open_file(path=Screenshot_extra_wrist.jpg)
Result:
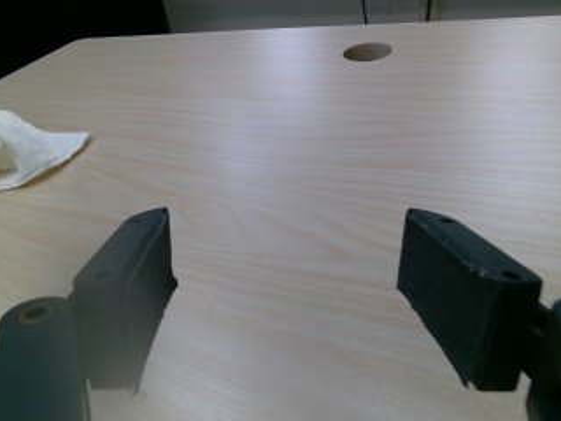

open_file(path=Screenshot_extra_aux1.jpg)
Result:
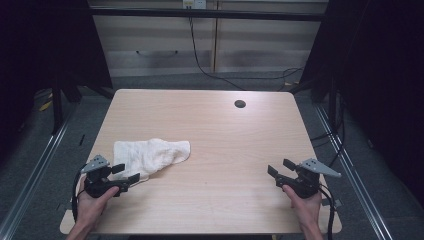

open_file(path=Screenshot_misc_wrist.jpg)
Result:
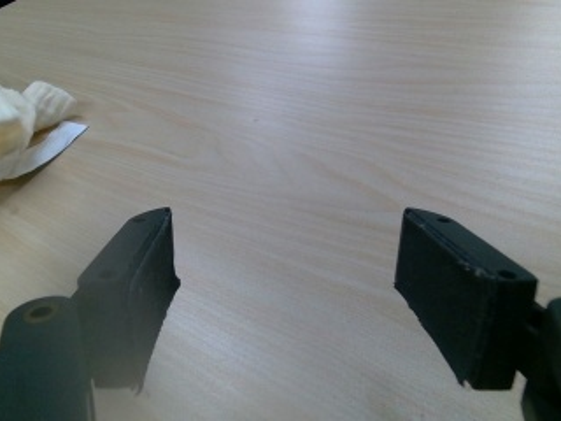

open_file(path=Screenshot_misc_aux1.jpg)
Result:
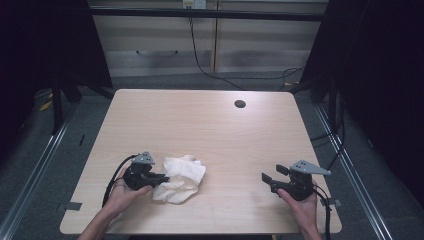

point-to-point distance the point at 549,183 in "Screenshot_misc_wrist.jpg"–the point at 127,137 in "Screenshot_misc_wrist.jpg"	247 millimetres
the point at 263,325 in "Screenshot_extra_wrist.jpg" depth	179 millimetres
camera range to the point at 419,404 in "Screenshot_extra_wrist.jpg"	146 millimetres
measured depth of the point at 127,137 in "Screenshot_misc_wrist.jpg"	258 millimetres
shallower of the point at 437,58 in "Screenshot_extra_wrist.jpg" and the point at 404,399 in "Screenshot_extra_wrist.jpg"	the point at 404,399 in "Screenshot_extra_wrist.jpg"
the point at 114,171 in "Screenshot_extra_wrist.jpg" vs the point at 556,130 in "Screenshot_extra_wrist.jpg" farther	the point at 114,171 in "Screenshot_extra_wrist.jpg"
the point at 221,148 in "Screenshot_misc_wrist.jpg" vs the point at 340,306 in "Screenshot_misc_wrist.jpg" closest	the point at 340,306 in "Screenshot_misc_wrist.jpg"
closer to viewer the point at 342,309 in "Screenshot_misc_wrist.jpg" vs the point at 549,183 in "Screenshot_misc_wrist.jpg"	the point at 342,309 in "Screenshot_misc_wrist.jpg"
